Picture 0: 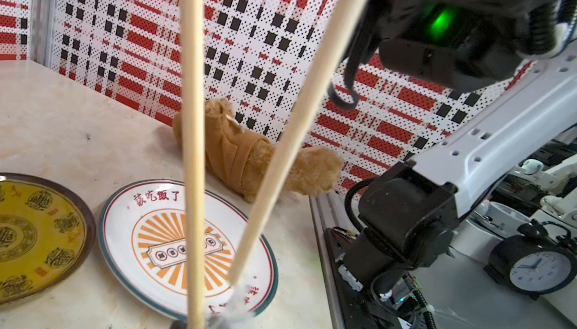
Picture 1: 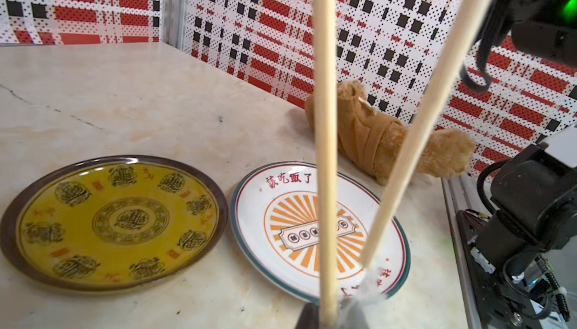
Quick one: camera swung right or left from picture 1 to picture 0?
right
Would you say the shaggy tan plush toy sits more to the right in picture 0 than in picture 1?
no
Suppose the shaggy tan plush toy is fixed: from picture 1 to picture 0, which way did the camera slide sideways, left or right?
right
